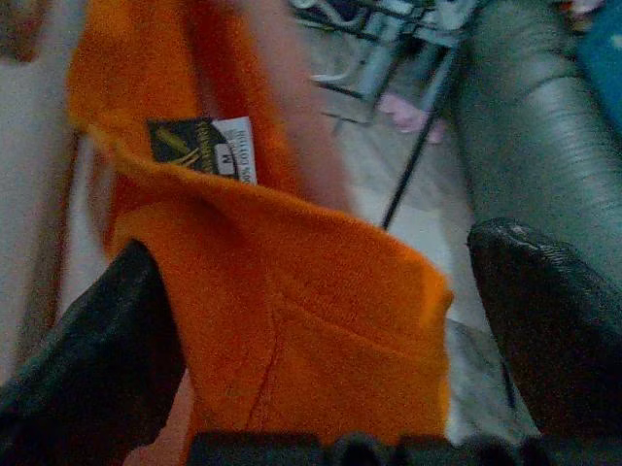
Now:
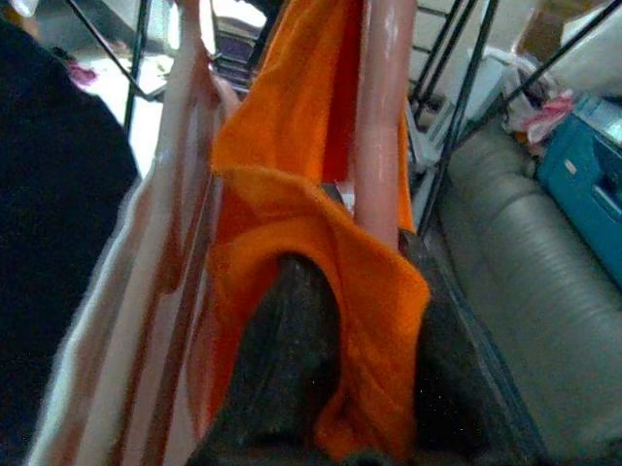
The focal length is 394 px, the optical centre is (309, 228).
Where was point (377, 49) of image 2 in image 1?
moved
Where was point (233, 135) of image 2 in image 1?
moved
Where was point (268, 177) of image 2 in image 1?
moved
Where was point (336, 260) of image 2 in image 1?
moved
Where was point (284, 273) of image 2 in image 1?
on the gripper
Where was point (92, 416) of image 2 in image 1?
out of view
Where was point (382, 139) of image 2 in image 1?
moved
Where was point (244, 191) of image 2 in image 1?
moved
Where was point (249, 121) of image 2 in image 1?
moved
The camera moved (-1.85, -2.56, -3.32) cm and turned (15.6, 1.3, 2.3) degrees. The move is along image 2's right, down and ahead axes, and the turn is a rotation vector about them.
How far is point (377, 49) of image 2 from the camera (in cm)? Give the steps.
Same point in image 1: it moved, so can't triangulate
Depth ~ 7.7 cm
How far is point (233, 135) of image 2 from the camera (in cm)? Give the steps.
Same point in image 1: it moved, so can't triangulate
Depth ~ 10.4 cm
